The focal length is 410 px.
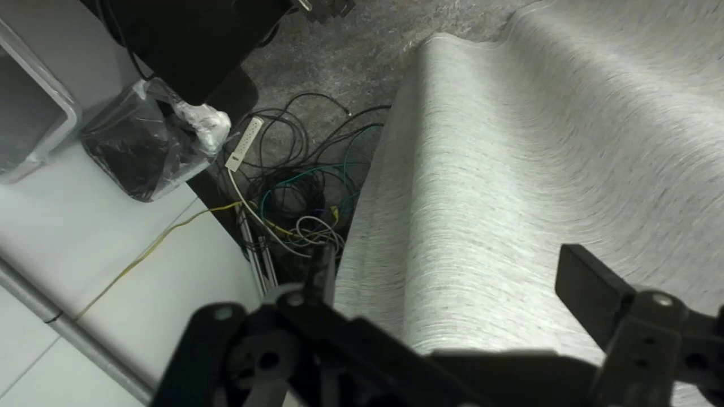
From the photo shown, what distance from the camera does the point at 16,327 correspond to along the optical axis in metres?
1.114

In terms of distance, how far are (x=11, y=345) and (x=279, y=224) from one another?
1.181m

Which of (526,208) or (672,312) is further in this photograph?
(526,208)

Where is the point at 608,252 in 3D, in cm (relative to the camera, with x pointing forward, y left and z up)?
(42.2, -24.8, -4.9)

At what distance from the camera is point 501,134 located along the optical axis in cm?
70.1

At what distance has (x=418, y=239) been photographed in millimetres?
416

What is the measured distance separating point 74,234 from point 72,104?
0.487m

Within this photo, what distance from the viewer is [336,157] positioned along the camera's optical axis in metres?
1.897

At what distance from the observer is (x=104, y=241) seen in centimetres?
143.8

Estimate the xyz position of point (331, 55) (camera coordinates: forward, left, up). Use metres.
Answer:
(1.661, 0.132, 0.595)

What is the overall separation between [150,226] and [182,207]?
8.25 inches

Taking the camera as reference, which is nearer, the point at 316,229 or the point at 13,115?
the point at 13,115

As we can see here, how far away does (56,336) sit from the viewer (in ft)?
3.905

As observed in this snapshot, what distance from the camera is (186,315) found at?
1.621 metres

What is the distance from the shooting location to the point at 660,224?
0.380 meters

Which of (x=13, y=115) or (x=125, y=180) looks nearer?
(x=13, y=115)

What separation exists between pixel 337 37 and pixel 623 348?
168.1 centimetres

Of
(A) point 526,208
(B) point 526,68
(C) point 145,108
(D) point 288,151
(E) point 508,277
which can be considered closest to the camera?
(E) point 508,277

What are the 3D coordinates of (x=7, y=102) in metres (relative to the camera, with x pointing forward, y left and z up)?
(1.108, 0.950, 0.271)

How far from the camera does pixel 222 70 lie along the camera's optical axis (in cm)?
49.2

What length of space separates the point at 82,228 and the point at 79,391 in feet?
1.685

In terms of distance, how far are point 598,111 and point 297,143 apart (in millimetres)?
1493

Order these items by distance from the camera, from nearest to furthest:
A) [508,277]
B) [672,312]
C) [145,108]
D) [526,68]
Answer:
[672,312] → [508,277] → [526,68] → [145,108]
